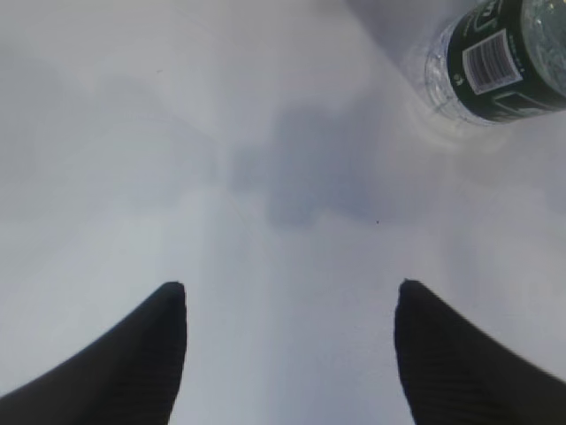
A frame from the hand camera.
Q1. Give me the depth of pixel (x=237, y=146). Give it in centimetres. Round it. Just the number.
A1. 23

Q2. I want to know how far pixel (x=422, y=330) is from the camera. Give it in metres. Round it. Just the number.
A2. 0.10

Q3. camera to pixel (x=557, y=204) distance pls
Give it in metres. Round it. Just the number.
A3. 0.26

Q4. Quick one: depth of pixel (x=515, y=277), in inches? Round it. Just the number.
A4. 10

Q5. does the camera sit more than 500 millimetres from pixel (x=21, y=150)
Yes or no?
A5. no

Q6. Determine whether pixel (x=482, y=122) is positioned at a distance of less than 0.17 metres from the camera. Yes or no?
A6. no

